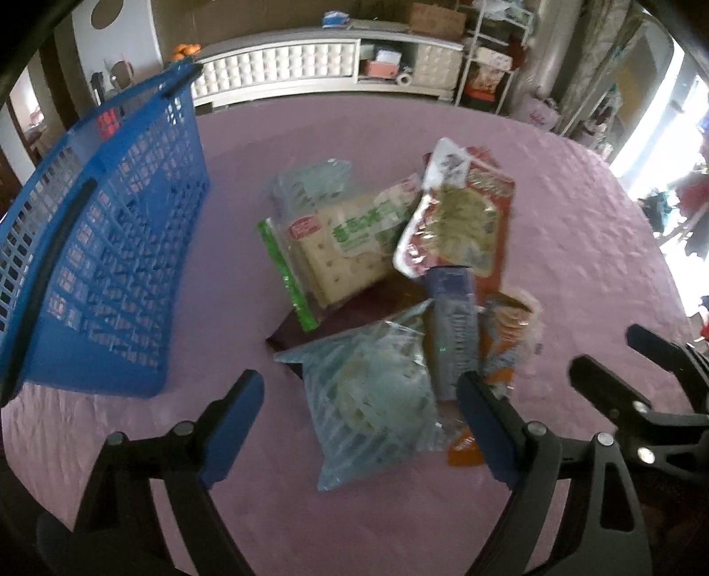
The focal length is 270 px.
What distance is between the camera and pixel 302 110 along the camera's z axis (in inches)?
11.68

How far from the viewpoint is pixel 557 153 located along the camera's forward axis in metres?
0.316

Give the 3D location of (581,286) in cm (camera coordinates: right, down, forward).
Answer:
(21.5, -1.0, 19.7)

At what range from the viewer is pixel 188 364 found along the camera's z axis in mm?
149

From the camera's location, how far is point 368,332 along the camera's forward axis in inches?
4.95

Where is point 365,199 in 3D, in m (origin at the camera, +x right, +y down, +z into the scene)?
(0.005, -0.066, 0.177)

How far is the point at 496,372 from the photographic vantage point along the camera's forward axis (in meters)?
0.133

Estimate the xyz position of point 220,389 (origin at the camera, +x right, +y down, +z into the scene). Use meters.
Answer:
(-0.084, 0.056, 0.144)

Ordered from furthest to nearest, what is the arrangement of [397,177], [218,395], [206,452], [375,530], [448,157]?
[397,177] → [448,157] → [218,395] → [375,530] → [206,452]

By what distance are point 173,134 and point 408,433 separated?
0.236 meters

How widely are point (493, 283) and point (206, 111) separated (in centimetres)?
171.7

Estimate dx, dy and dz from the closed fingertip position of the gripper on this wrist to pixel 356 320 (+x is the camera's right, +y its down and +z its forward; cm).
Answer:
(-0.1, -2.1, 3.3)

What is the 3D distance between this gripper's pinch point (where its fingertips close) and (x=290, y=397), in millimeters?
48

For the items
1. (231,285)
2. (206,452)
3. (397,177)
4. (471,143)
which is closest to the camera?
(206,452)

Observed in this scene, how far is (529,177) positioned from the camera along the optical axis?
266mm

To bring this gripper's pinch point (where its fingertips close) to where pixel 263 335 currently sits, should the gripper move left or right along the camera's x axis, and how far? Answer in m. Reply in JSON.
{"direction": "left", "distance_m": 0.059}

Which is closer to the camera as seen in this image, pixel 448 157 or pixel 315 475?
pixel 315 475

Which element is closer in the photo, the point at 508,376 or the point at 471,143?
the point at 508,376

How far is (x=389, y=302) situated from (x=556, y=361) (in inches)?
5.49

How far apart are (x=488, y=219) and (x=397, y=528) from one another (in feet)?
0.715

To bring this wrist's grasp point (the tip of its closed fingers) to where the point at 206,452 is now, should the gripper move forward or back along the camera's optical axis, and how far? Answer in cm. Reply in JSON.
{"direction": "back", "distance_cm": 7.4}

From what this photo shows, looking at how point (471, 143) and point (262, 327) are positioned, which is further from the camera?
point (471, 143)

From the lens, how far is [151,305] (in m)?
0.139

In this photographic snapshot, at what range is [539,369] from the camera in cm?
16.1

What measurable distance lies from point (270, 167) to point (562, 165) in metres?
0.420

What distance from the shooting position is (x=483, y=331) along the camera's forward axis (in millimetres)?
145

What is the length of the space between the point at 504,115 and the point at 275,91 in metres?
1.366
